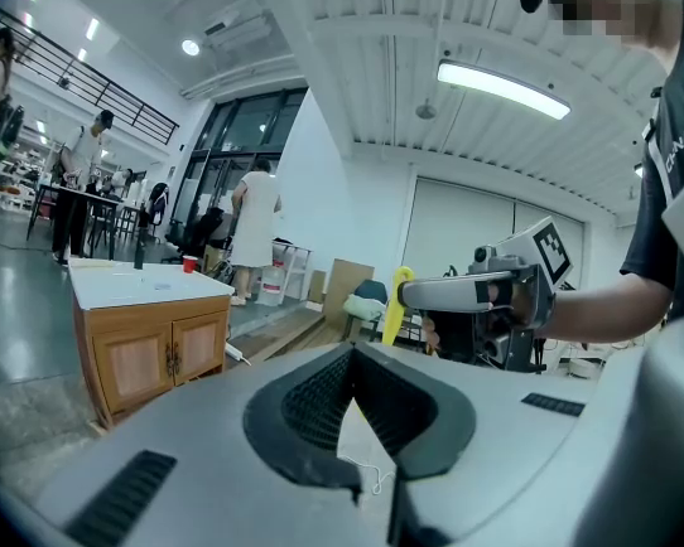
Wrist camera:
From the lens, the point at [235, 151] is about 364 cm away.
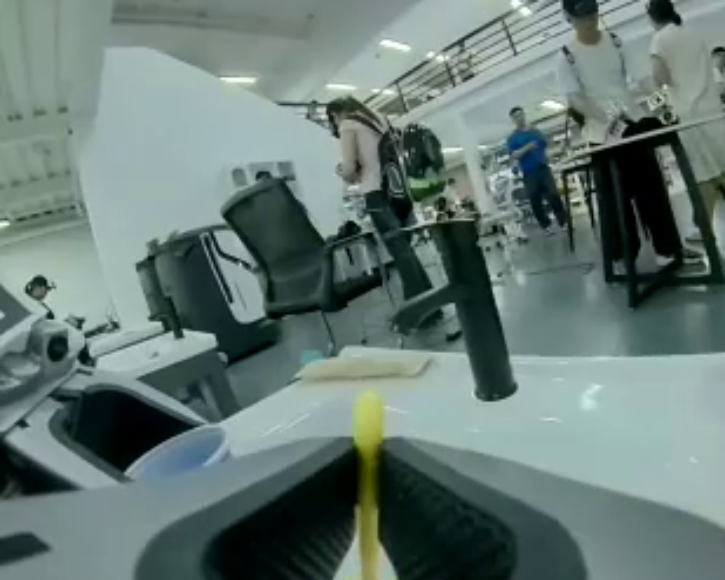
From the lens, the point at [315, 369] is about 54 cm away.
